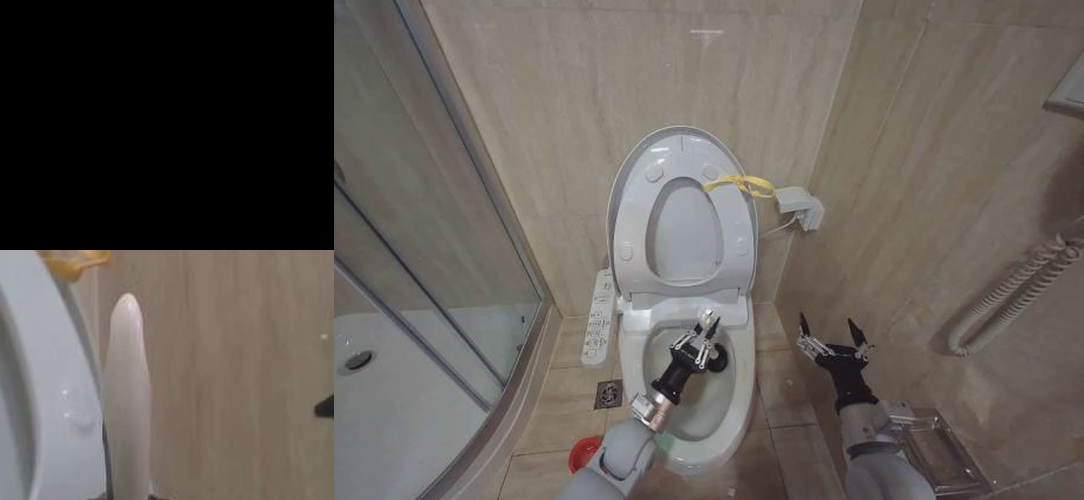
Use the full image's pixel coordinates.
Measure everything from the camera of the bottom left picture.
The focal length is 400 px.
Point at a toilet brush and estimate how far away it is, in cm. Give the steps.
Pixel: (127, 392)
Endpoints: (105, 426), (151, 425)
Size in pixels = sqrt((151 - 105)**2 + (426 - 425)**2) = 46 px
Real size ~ 1.9 cm
Distance from the camera = focal length * real size / size in pixels = 400 * 1.9 / 46 = 16.5 cm
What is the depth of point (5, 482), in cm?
39.4
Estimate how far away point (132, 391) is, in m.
0.168
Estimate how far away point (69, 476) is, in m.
0.373
